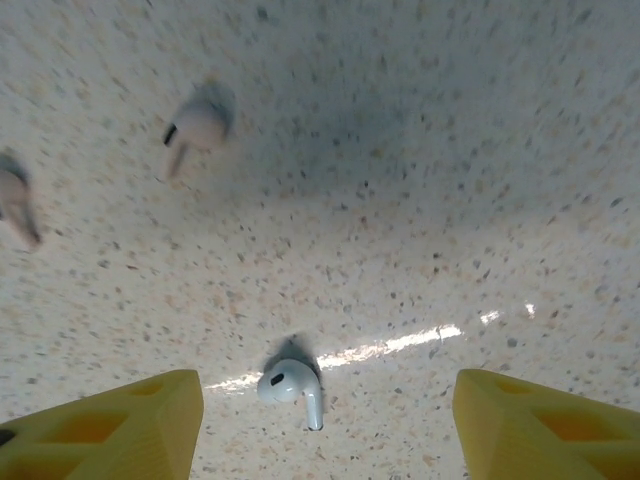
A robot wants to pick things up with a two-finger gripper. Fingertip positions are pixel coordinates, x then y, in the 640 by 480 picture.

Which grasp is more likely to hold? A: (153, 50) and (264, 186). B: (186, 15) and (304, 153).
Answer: A

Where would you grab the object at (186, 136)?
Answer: [[157, 93], [213, 181]]

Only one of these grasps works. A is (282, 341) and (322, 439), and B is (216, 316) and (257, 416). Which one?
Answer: A

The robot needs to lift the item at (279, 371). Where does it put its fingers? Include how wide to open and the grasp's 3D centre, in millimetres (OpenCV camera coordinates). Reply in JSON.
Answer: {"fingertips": [[292, 312], [302, 463]], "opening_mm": 68, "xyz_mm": [-9, 59, 155]}

